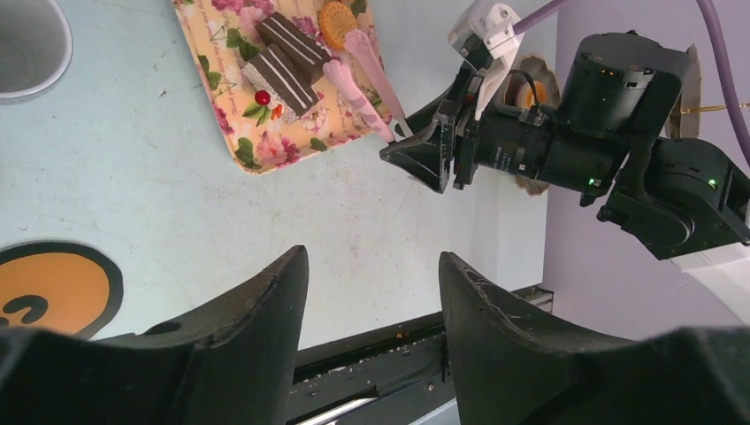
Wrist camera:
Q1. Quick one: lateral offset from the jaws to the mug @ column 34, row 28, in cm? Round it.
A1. 19 centimetres to the left

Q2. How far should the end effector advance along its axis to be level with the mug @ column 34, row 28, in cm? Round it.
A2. about 14 centimetres

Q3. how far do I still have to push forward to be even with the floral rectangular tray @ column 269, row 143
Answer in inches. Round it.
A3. about 8 inches

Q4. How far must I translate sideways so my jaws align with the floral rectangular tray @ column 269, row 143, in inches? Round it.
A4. 4 inches to the left

